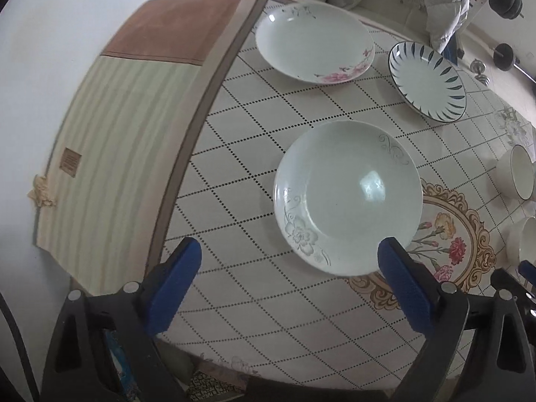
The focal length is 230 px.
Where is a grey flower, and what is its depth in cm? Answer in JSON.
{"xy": [300, 235], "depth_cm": 27.0}
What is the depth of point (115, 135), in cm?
29.1
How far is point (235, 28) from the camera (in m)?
0.333
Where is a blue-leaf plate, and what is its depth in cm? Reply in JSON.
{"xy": [427, 81], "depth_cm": 33.0}
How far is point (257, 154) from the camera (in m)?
0.293
